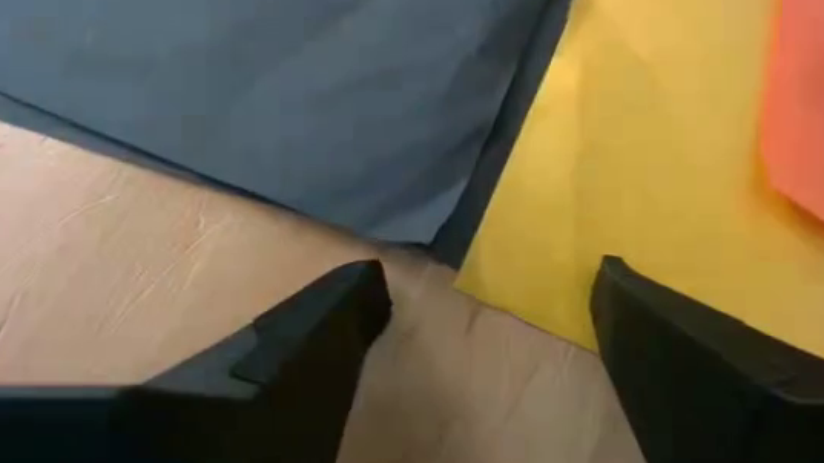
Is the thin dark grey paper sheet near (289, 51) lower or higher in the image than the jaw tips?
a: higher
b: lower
a
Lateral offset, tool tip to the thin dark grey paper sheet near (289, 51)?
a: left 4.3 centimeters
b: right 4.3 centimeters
a
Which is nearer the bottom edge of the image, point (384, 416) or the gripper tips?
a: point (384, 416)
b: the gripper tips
a
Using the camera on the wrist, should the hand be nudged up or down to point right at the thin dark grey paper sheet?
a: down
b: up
b
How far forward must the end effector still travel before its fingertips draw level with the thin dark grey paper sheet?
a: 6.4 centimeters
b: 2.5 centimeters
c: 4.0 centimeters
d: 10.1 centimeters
b
